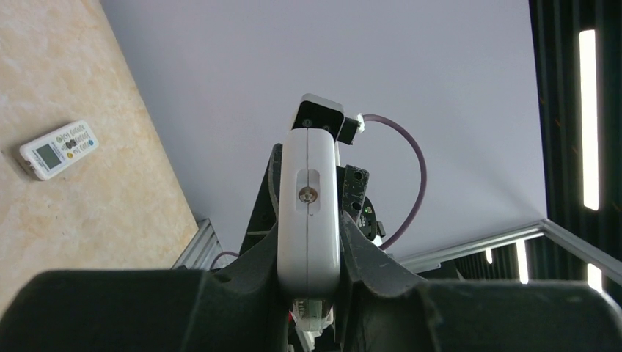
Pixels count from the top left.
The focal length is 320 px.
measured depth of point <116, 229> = 20.9 inches
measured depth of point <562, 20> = 77.4 inches
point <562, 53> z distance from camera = 79.3 inches
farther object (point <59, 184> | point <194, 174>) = point <194, 174>
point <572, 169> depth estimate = 88.2 inches
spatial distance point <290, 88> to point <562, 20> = 84.0 inches
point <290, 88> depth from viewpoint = 31.1 inches
